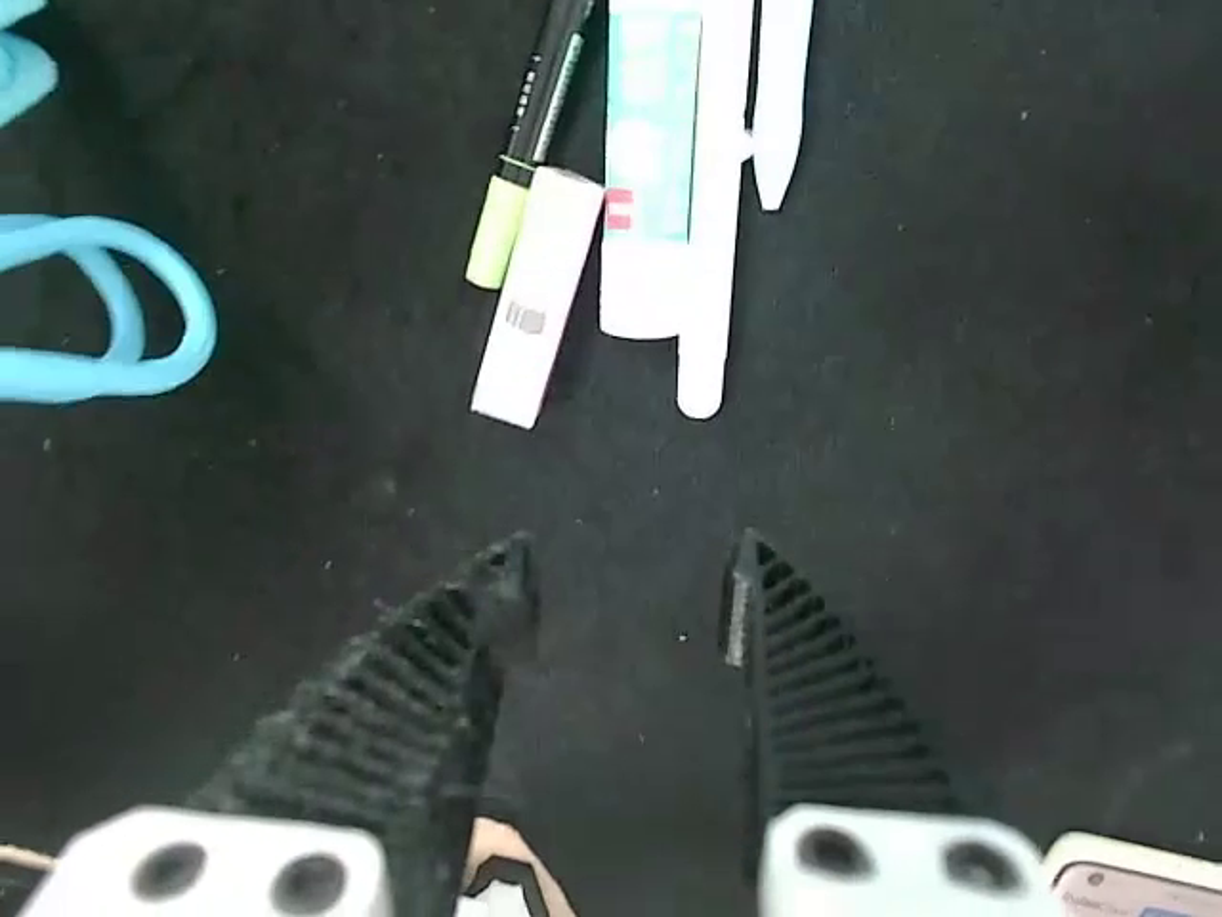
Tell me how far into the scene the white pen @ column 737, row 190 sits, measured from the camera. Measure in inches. Approximately 8.3 in.
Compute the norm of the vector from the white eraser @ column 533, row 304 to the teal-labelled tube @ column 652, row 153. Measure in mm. I'd say 45 mm.
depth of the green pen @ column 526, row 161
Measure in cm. Its depth is about 20.7 cm.
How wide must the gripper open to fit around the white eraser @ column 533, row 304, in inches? The white eraser @ column 533, row 304: about 0.7 in.
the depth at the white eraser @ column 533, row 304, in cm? The depth is 21.0 cm.
